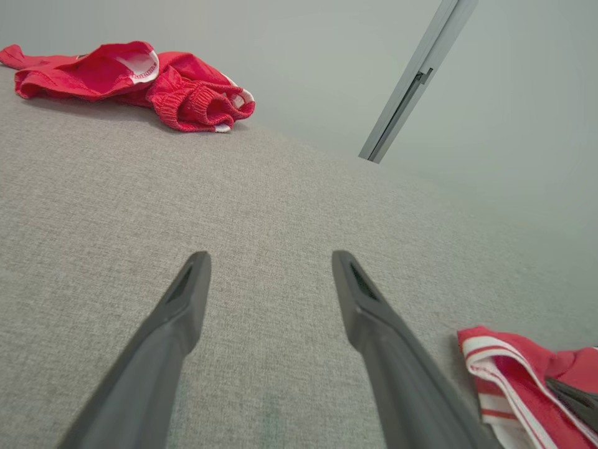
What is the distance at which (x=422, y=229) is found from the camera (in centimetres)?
33.8

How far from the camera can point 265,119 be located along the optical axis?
750 mm

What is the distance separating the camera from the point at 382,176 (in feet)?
1.446

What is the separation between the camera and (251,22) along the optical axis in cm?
63.5

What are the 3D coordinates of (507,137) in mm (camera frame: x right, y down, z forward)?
(536, -224, 820)

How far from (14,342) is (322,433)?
153mm

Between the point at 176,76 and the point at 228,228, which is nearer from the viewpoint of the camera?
the point at 228,228

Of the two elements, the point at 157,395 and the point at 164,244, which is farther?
the point at 164,244

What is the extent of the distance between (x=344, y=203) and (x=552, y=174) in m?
0.881

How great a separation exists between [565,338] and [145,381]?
0.365 m

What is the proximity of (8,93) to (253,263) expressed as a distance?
0.987 ft

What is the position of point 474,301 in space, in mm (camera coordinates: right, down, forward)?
(153, 67, 271)

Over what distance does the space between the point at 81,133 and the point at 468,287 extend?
371 mm

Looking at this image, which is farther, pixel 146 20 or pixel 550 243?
pixel 146 20

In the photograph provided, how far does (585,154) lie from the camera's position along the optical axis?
854 mm

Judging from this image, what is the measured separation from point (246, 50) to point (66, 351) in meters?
0.688

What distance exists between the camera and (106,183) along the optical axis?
0.707 ft

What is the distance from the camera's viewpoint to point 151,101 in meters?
0.301

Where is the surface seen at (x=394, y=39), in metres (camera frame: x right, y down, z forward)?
(0.203, -0.393, 0.674)

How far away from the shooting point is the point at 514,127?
0.805m

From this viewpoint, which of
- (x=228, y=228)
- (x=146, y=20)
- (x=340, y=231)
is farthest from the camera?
(x=146, y=20)

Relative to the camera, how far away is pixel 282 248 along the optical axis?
0.231 meters

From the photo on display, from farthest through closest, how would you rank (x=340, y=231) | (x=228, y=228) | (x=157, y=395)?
(x=340, y=231), (x=228, y=228), (x=157, y=395)
